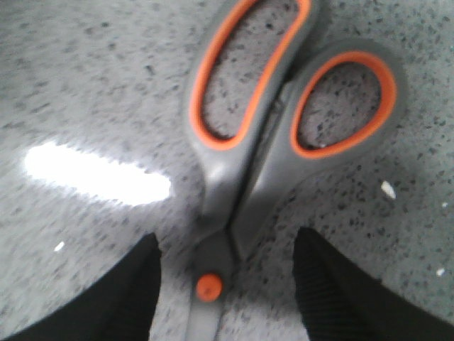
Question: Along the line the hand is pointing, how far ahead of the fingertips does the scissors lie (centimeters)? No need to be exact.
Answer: 2 centimeters.

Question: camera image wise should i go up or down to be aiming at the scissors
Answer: Up.

